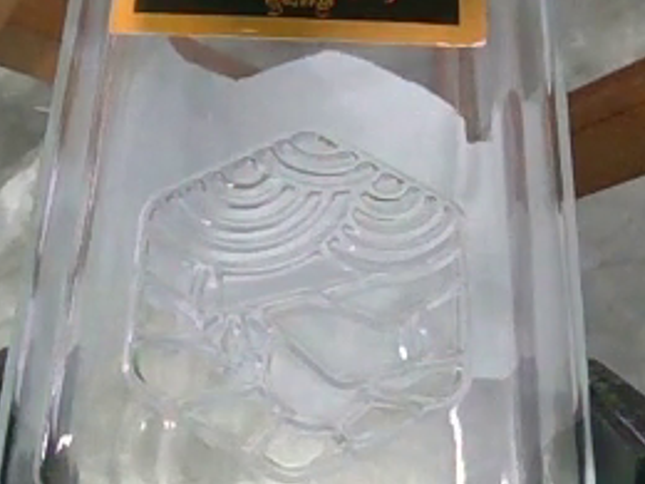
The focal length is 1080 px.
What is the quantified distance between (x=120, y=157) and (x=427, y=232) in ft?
0.121

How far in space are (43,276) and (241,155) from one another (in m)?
0.027

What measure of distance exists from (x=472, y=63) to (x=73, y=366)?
5.9 cm

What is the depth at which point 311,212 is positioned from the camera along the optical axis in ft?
0.410

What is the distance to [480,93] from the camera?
0.130 m

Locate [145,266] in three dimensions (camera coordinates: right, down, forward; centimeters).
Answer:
(-2.0, 0.3, 12.3)

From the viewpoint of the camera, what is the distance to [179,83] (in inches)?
5.08

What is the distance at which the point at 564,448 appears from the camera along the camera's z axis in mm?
118

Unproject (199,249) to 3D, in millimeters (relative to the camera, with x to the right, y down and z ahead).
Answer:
(-14, 1, 123)

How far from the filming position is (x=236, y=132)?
0.419 ft

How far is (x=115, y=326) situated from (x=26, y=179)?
16.7cm

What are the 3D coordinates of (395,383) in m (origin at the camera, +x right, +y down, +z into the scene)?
(0.008, 0.016, 0.120)

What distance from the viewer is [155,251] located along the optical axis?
0.404ft

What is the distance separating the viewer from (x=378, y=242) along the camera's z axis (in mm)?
124

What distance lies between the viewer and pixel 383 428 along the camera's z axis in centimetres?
11.8

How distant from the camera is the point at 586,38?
0.811ft
